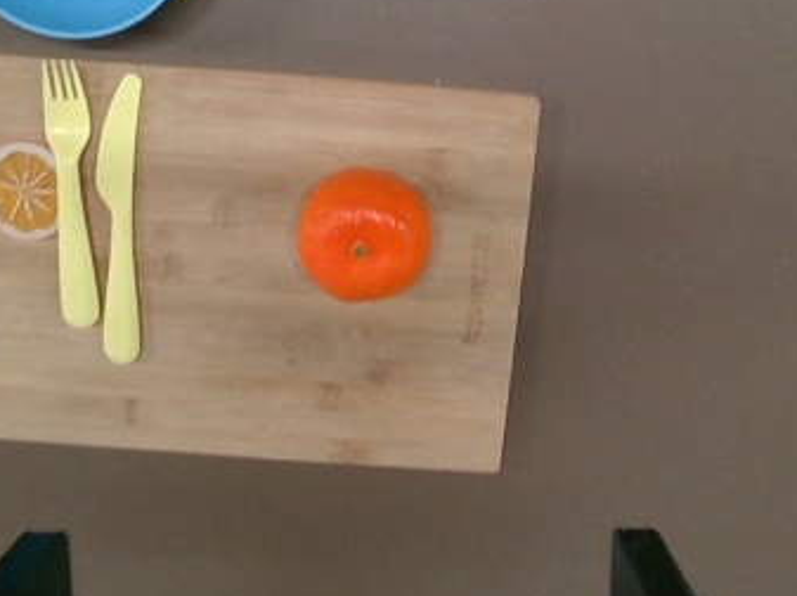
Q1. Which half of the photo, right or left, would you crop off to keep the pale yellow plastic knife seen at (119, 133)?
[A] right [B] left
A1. [A] right

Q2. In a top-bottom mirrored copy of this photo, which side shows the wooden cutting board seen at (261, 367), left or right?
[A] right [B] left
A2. [B] left

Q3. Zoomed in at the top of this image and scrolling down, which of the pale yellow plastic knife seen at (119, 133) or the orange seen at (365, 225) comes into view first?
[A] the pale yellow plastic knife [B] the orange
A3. [A] the pale yellow plastic knife

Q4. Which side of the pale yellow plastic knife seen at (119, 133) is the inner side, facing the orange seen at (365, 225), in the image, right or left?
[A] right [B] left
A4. [A] right

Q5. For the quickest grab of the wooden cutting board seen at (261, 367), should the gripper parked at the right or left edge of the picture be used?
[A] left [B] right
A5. [A] left

